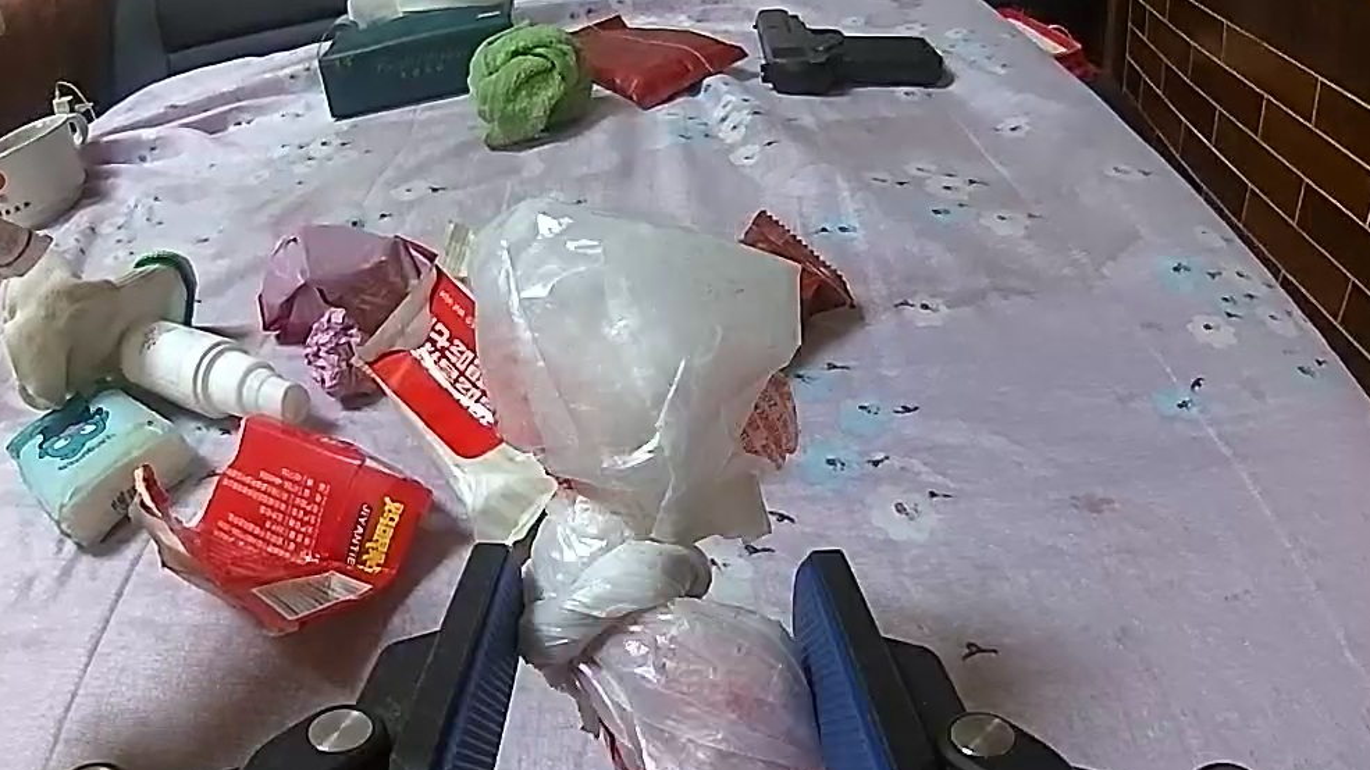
If a line-scan sensor read this frame column by column starting from the left edge, which would it capture first, the red pouch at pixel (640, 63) or the white mug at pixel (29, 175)? Format: JSON
Answer:
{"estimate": "the white mug"}
From the camera's view, which side of the red pouch should you push, right or left, to slide it away from the white mug? Format: JSON
Answer:
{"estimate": "left"}
